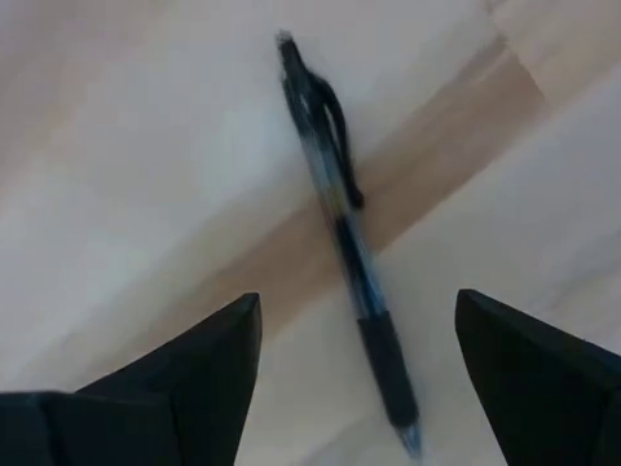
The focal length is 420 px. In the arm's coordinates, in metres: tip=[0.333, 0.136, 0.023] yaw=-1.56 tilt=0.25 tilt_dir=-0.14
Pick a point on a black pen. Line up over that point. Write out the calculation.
Black pen: pixel (340, 233)
Spot straight below the gripper: (346, 286)
Offset right in the image ~ -0.002 m
Offset up in the image ~ 0.018 m
Image right, in the arm's axes = (cos(yaw), sin(yaw)) = (cos(-1.56), sin(-1.56)) = (0.011, -1.000)
Image up, in the arm's axes = (-sin(yaw), cos(yaw)) = (1.000, 0.011)
Move = offset right * image right + offset up * image up = -0.002 * (0.011, -1.000) + 0.018 * (1.000, 0.011) = (0.018, 0.002) m
Goal = tip + move = (0.333, 0.136) + (0.018, 0.002) = (0.351, 0.138) m
Distance to move = sqrt(0.018**2 + 0.002**2) = 0.018 m
Already lined up (within 0.02 m)? 0.018 < 0.02, so yes
